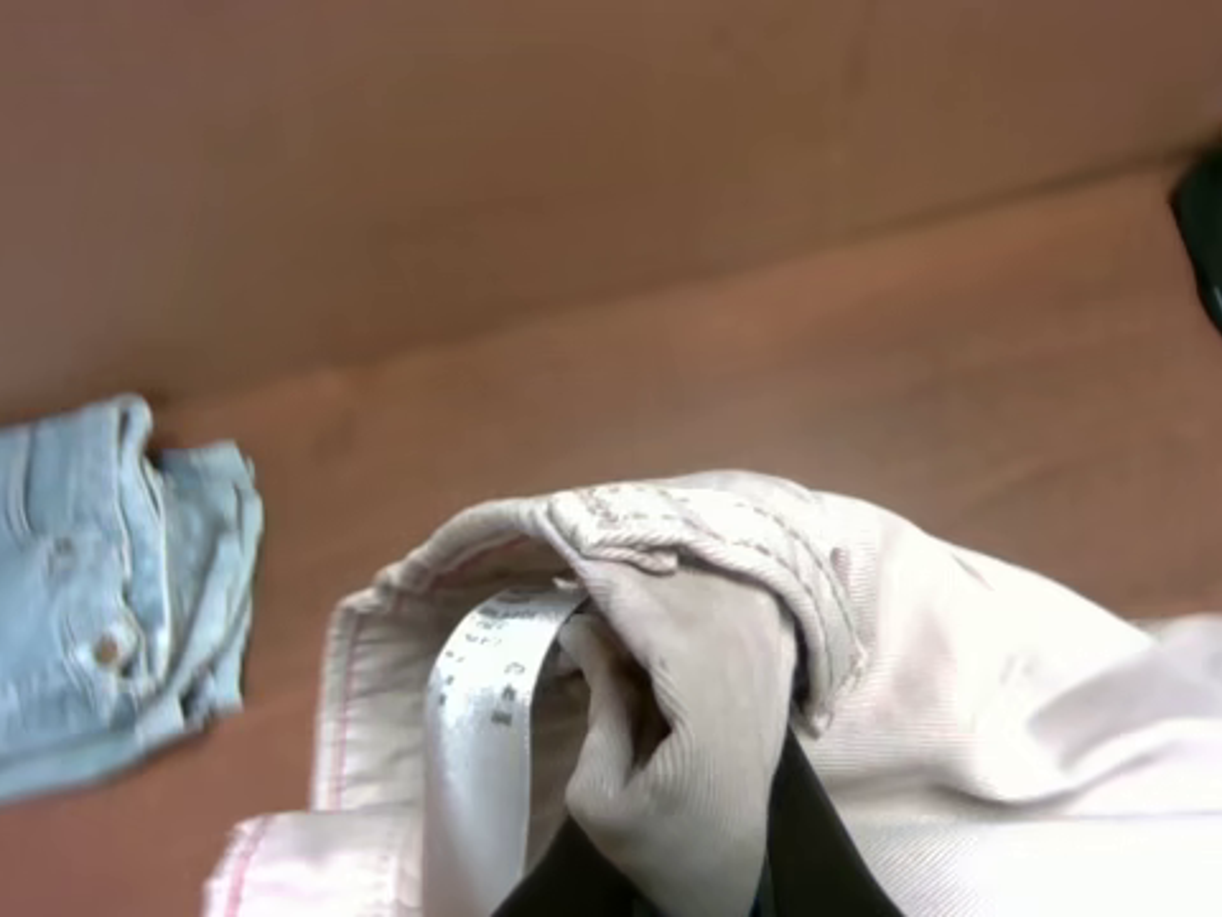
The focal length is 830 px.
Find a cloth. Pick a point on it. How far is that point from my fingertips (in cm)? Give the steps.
Where the fingertips would meet: at (708, 753), depth ≈ 9.5 cm
Cloth: at (77, 548), depth ≈ 53.7 cm
Ahead = object depth - fingertip depth = 53.7 - 9.5 = 44.2 cm
Right of the fingertips ≈ -41.9 cm
Down from the fingertips ≈ 2.4 cm
Distance = sqrt(ahead^2 + right^2 + down^2) = sqrt(44.2^2 + (-41.9)^2 + 2.4^2) = 61.0 cm
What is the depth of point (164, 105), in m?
0.42
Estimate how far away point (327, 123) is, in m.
0.46
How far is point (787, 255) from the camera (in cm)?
71.5
